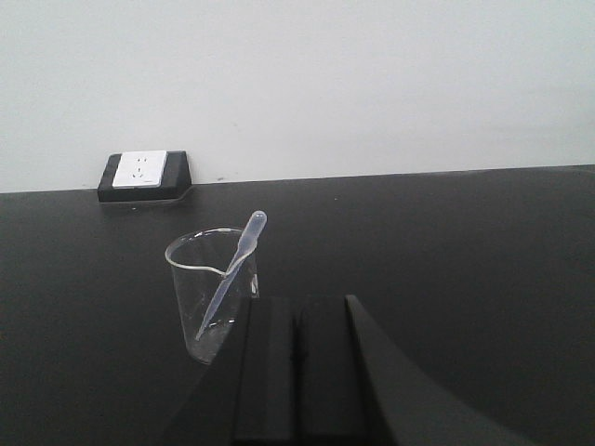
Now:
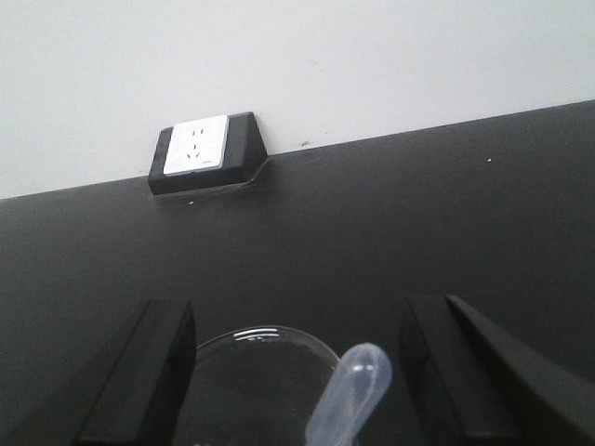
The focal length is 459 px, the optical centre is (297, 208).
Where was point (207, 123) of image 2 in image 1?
[150, 154]
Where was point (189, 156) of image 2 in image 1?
[134, 176]
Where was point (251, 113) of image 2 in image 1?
[184, 152]
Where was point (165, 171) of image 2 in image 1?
[114, 184]
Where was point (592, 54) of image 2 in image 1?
[400, 147]
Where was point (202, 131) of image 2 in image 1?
[145, 159]
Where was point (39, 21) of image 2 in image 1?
[25, 61]
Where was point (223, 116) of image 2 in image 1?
[163, 151]
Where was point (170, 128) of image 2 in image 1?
[118, 154]
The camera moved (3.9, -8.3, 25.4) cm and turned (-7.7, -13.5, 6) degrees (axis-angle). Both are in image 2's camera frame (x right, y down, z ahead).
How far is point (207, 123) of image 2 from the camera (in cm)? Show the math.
Same point in image 1: (150, 154)
Lens distortion: small
With the camera's turn undone = (150, 154) rotated by (7.7, 13.5, -6) degrees = (253, 104)
Parallax in x = 253 − 207 = 46 px
Pixels from centre = 253 − 297 = -44 px
Depth = (focal length × move right − pixels from centre × move ahead) ÷ parallax = (459 × 3.9 − (-44) × 25.4) ÷ 46 = (1790.1 − (-1117.6)) ÷ 46 = 2907.7 ÷ 46 = 63.2 cm
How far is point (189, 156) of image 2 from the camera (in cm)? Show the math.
Same point in image 1: (134, 176)
Lens distortion: small
With the camera's turn undone = (134, 176) rotated by (7.7, 13.5, -6) degrees = (241, 128)
Parallax in x = 241 − 189 = 52 px
Pixels from centre = 241 − 297 = -56 px
Depth = (focal length × move right − pixels from centre × move ahead) ÷ parallax = (459 × 3.9 − (-56) × 25.4) ÷ 52 = (1790.1 − (-1422.4)) ÷ 52 = 3212.5 ÷ 52 = 61.8 cm
